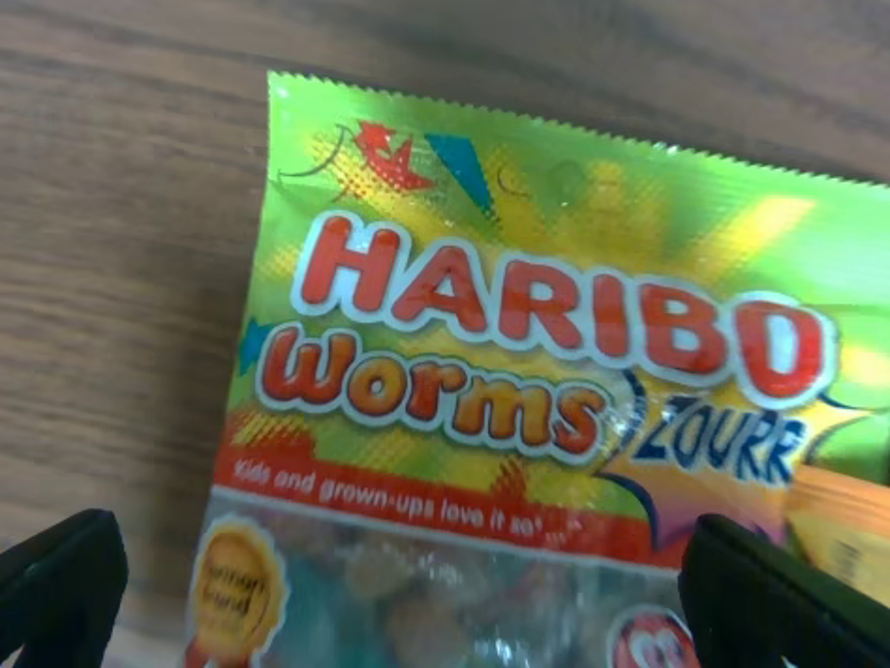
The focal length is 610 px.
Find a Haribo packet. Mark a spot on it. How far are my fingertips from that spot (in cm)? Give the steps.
Where the fingertips would meet: at (392, 547), depth ≈ 9.5 cm
Haribo packet: at (579, 319), depth ≈ 11.9 cm
Forward = object depth - fingertip depth = 11.9 - 9.5 = 2.4 cm
Right of the fingertips ≈ 3.6 cm
Down from the fingertips ≈ -3.6 cm
Total distance = √(forward² + right² + down²) = √(2.4² + 3.6² + (-3.6)²) = 5.6 cm
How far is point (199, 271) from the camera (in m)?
0.141
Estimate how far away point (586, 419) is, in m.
0.114
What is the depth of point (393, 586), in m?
0.105
